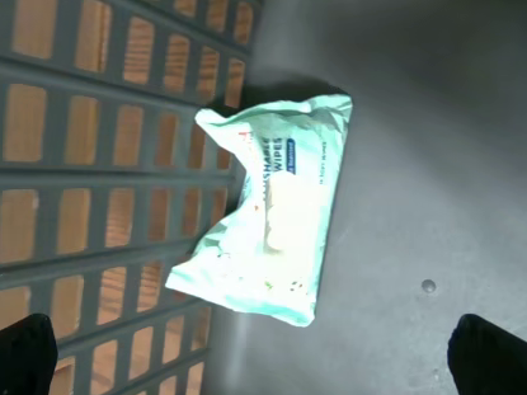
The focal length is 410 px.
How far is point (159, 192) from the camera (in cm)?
19.9
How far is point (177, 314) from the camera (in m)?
0.226
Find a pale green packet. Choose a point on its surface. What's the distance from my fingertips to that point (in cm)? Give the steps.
Where the fingertips would meet: pixel (245, 337), depth ≈ 9.5 cm
Pale green packet: pixel (250, 271), depth ≈ 21.2 cm
Ahead = object depth - fingertip depth = 21.2 - 9.5 = 11.7 cm
Right of the fingertips ≈ 0.2 cm
Down from the fingertips ≈ 0.7 cm
Total distance = sqrt(ahead^2 + right^2 + down^2) = sqrt(11.7^2 + 0.2^2 + 0.7^2) = 11.7 cm
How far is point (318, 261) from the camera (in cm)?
22.1
